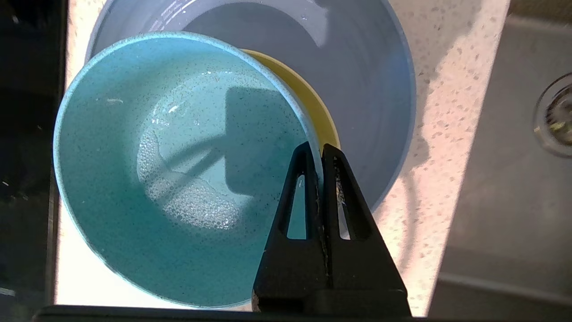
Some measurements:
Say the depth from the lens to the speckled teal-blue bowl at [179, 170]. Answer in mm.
163 mm

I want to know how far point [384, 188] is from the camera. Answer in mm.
185 mm

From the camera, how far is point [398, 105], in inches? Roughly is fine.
7 in

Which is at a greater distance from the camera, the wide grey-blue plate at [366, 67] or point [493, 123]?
point [493, 123]

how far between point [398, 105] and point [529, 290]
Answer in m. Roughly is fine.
0.44 m

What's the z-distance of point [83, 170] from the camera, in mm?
138 mm

